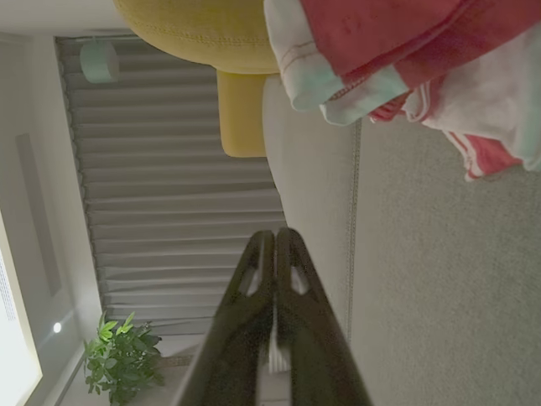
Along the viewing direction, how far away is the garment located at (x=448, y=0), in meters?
0.120 meters.

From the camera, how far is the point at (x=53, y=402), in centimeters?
358.7 centimeters.

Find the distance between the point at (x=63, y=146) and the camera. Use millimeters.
3788 millimeters.

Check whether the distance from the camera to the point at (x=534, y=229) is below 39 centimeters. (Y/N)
Y.

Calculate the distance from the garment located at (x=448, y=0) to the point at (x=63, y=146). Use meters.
4.181 meters.

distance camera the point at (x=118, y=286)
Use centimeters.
424.2 centimeters.

